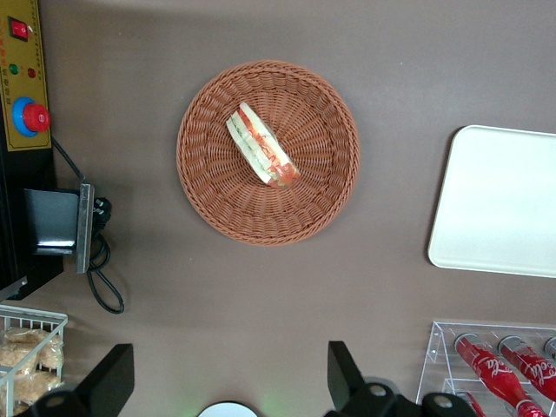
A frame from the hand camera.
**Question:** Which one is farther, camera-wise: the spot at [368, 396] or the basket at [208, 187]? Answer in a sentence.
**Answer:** As for the spot at [368, 396] and the basket at [208, 187], the farther away is the basket at [208, 187].

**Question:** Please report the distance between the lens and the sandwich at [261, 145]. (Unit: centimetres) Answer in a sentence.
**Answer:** The sandwich at [261, 145] appears at a camera distance of 51.4 centimetres.

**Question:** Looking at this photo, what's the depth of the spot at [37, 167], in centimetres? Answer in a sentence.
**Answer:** The estimated depth of the spot at [37, 167] from the camera is 53.0 centimetres.

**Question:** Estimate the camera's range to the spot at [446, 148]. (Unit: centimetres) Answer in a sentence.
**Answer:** The spot at [446, 148] appears at a camera distance of 59.3 centimetres.

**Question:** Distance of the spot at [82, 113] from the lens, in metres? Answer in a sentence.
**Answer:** From where the picture was taken, the spot at [82, 113] is about 0.569 metres away.

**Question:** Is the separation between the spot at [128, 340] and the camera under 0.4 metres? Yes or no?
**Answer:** no

